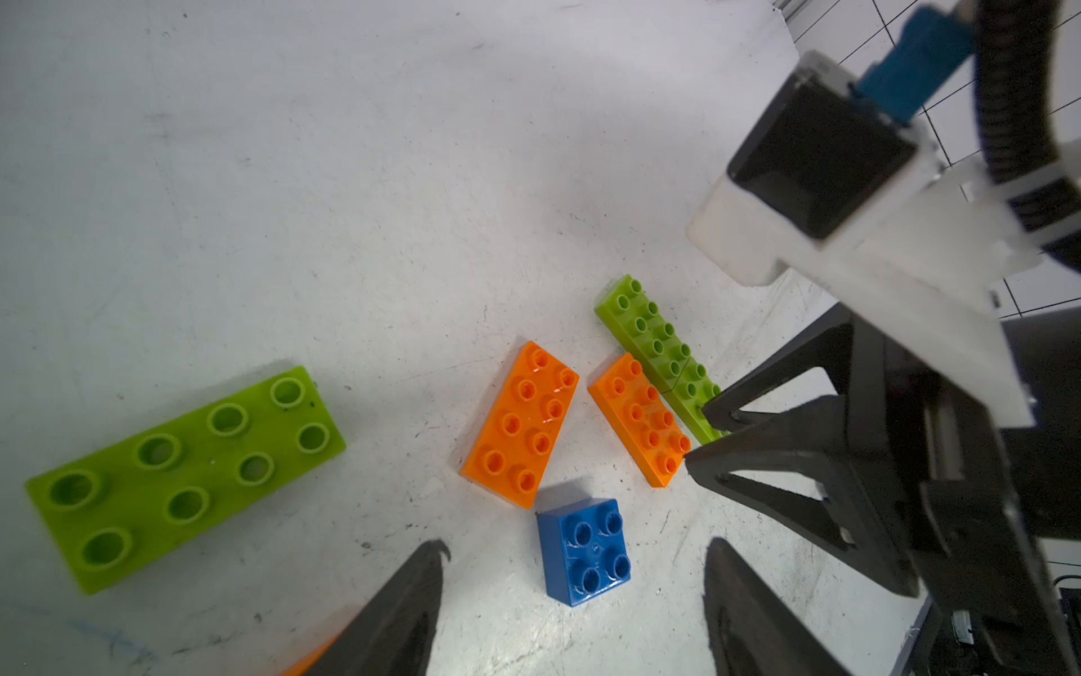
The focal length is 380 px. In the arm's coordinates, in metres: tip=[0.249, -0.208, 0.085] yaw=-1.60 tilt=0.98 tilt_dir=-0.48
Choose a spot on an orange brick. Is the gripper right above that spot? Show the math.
Orange brick: pixel (519, 432)
Going straight down, the gripper lands at: (459, 533)
Offset right in the image ≈ 0.019 m
Offset up in the image ≈ 0.036 m
Image right, in the arm's axes = (cos(yaw), sin(yaw)) = (cos(-1.60), sin(-1.60)) = (-0.029, -1.000)
Image up, in the arm's axes = (-sin(yaw), cos(yaw)) = (1.000, -0.029)
Move = offset right * image right + offset up * image up = 0.019 * (-0.029, -1.000) + 0.036 * (1.000, -0.029) = (0.035, -0.020) m
Target = tip + move = (0.249, -0.208) + (0.035, -0.020) = (0.284, -0.228) m
Distance to move = sqrt(0.035^2 + (-0.020)^2) = 0.040 m
Lined up (within 0.02 m)? 0.040 >= 0.02, so no
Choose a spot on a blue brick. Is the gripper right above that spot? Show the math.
Blue brick: pixel (583, 550)
Going straight down, the gripper lands at: (459, 533)
Offset right in the image ≈ 0.046 m
Offset up in the image ≈ -0.008 m
Image right, in the arm's axes = (cos(yaw), sin(yaw)) = (cos(-1.60), sin(-1.60)) = (-0.029, -1.000)
Image up, in the arm's axes = (-sin(yaw), cos(yaw)) = (1.000, -0.029)
Move = offset right * image right + offset up * image up = 0.046 * (-0.029, -1.000) + (-0.008) * (1.000, -0.029) = (-0.009, -0.046) m
Target = tip + move = (0.249, -0.208) + (-0.009, -0.046) = (0.240, -0.254) m
Distance to move = sqrt((-0.009)^2 + (-0.046)^2) = 0.047 m
Lined up (within 0.02 m)? 0.047 >= 0.02, so no
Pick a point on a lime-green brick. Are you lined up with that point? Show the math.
Lime-green brick: pixel (125, 503)
Going straight down, the gripper lands at: (459, 533)
Offset right in the image ≈ -0.094 m
Offset up in the image ≈ 0.011 m
Image right, in the arm's axes = (cos(yaw), sin(yaw)) = (cos(-1.60), sin(-1.60)) = (-0.029, -1.000)
Image up, in the arm's axes = (-sin(yaw), cos(yaw)) = (1.000, -0.029)
Move = offset right * image right + offset up * image up = -0.094 * (-0.029, -1.000) + 0.011 * (1.000, -0.029) = (0.014, 0.094) m
Target = tip + move = (0.249, -0.208) + (0.014, 0.094) = (0.263, -0.114) m
Distance to move = sqrt(0.014^2 + 0.094^2) = 0.095 m
Lined up (within 0.02 m)? 0.095 >= 0.02, so no
